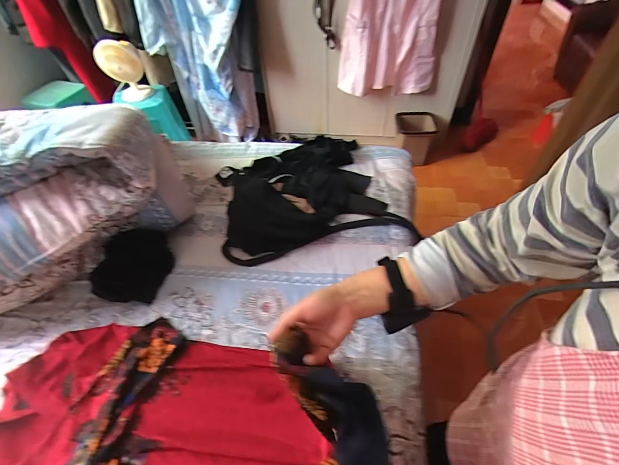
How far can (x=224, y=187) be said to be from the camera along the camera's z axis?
108.0 cm

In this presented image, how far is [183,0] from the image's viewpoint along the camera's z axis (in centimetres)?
153.4

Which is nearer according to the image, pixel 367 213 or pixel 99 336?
pixel 99 336

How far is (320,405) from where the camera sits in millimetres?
406

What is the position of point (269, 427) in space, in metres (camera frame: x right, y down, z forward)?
(-0.079, 0.386, 0.617)

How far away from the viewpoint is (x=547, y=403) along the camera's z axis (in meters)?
0.255

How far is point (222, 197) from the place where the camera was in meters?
1.053

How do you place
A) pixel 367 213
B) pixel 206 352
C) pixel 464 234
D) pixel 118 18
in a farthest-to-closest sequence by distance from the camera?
1. pixel 118 18
2. pixel 367 213
3. pixel 206 352
4. pixel 464 234

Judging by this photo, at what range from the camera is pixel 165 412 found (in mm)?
636

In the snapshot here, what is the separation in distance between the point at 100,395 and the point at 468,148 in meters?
2.073

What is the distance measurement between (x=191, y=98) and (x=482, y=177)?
1763mm

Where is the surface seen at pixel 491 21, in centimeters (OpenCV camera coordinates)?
(85.6, -99.2, 146.9)

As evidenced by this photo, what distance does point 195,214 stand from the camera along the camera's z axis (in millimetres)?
998

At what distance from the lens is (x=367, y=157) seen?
3.714ft

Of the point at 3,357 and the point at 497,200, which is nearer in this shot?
the point at 3,357

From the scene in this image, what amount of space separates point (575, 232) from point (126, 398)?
786mm

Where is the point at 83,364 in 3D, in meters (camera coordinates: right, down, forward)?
(-0.505, 0.295, 0.697)

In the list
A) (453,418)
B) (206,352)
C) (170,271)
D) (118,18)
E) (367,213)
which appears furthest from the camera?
(118,18)

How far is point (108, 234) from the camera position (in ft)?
2.614

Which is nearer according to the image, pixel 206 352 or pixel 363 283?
pixel 363 283

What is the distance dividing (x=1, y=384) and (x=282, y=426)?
0.632 meters

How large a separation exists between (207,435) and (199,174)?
0.844 m

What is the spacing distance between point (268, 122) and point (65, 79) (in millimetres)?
1221
